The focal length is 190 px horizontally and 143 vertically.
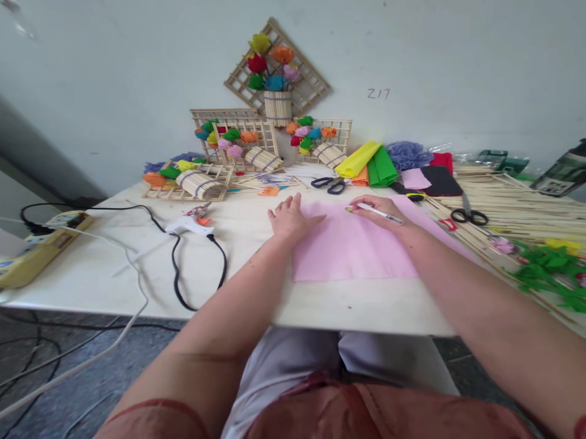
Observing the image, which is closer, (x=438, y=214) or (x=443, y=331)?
(x=443, y=331)

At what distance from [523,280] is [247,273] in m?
0.399

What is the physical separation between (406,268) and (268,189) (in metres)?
0.413

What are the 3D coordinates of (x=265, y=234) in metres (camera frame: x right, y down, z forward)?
(-0.055, 0.041, 0.393)

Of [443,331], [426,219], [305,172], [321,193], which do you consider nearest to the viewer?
[443,331]

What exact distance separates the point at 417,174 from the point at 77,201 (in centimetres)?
164.1

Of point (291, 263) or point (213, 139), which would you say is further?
point (213, 139)

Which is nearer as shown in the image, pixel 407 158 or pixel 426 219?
pixel 426 219

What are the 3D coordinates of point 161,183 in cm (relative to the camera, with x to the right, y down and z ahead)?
(-31.7, -11.8, 48.8)

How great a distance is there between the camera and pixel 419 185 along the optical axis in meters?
0.464

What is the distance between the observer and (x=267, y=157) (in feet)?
1.949

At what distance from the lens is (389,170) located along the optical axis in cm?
51.3

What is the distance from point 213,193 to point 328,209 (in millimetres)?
316

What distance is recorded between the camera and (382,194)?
493 mm

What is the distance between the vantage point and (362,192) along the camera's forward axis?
51.4 centimetres

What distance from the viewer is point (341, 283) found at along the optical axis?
28.4 centimetres

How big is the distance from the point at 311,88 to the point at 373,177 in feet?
1.267

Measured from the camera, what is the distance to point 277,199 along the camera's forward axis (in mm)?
506

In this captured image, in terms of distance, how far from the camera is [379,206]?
0.340 metres

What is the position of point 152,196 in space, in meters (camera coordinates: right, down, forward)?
(-0.343, -0.074, 0.497)

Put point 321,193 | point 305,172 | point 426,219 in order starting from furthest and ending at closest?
point 305,172 > point 321,193 > point 426,219

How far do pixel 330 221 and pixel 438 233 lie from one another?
0.213 meters

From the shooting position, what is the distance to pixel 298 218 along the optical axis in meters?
0.335
